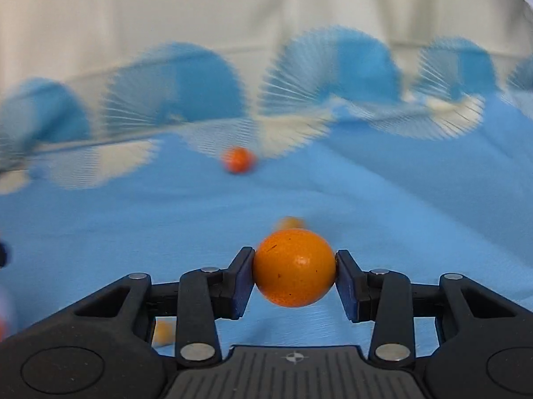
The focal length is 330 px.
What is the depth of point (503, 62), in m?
0.628
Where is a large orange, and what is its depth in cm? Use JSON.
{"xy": [293, 262], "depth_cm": 11.5}
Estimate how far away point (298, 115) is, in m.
0.562
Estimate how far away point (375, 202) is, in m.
0.374
